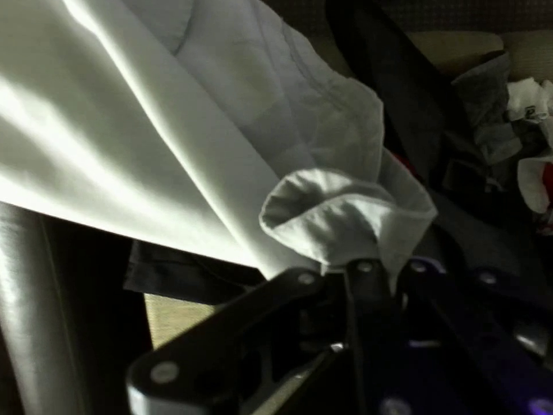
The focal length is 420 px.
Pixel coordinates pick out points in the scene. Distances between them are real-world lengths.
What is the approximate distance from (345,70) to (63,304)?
657 millimetres

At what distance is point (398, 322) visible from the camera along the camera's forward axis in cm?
9.4

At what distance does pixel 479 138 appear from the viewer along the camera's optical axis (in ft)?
2.428

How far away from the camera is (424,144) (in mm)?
657

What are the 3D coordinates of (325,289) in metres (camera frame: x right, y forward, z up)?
(0.014, 0.122, -0.024)

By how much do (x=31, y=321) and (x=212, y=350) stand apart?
2.558 feet

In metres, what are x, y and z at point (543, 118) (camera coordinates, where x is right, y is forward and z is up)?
(0.506, 0.783, 0.169)

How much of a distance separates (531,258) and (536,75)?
1.278 feet

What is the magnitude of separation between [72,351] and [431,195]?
675 mm

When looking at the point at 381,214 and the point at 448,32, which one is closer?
the point at 381,214

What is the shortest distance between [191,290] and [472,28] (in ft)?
2.480

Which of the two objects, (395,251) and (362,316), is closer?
(362,316)

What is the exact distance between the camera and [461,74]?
2.574 ft

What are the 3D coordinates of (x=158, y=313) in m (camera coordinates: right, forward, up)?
(-0.196, 0.711, -0.176)

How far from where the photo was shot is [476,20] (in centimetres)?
85.1

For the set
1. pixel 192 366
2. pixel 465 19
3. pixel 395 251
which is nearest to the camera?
pixel 192 366

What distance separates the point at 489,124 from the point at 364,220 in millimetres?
713

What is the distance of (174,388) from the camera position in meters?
0.083

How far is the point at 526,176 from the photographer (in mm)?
795

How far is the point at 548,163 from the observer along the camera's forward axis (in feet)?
2.579

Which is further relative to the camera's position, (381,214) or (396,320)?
(381,214)

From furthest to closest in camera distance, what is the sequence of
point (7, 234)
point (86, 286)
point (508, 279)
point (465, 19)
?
point (465, 19), point (86, 286), point (7, 234), point (508, 279)

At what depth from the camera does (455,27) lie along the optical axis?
0.856 m
